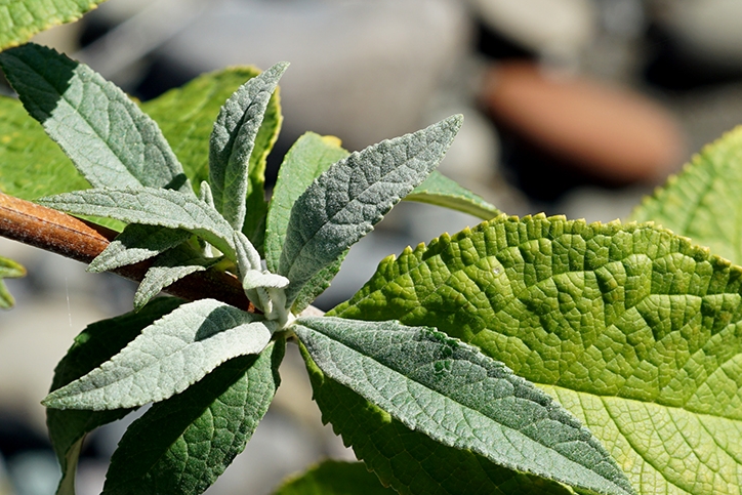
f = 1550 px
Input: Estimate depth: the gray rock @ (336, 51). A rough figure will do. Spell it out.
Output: seventy-six centimetres
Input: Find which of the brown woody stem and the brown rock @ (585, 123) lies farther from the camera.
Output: the brown rock
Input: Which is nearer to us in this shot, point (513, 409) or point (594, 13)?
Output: point (513, 409)
